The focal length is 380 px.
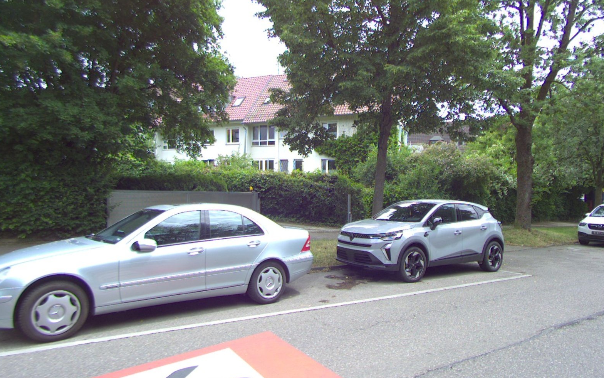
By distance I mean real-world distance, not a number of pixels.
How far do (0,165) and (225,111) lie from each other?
18.3 ft

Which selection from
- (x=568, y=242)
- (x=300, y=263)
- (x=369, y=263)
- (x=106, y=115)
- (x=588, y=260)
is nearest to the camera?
(x=300, y=263)

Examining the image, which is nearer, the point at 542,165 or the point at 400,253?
the point at 400,253

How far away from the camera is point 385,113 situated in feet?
35.2

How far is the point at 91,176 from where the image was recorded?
9991mm

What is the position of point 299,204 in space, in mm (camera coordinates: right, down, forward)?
(-116, 665, 16659)

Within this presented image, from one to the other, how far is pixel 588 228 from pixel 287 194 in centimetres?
1151

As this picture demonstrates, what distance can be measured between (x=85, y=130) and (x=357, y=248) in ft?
22.4

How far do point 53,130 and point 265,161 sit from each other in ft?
74.9

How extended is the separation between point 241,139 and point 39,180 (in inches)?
925

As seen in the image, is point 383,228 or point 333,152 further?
point 333,152

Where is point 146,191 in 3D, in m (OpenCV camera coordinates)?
(-4.67, 0.08, 11.19)

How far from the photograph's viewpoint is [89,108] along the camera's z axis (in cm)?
885

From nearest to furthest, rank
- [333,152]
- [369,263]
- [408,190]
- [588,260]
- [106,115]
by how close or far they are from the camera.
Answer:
[369,263], [106,115], [588,260], [408,190], [333,152]

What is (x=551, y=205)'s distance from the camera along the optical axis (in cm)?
2636

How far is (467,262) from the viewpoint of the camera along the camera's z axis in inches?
374

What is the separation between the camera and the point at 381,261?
283 inches

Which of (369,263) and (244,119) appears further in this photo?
(244,119)

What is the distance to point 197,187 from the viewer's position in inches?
488

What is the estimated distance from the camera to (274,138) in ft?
102

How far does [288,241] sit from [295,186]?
10.5 meters

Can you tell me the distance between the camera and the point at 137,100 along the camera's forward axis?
10547 millimetres

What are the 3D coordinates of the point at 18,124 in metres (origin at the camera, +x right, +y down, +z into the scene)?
(-6.44, -1.40, 8.43)
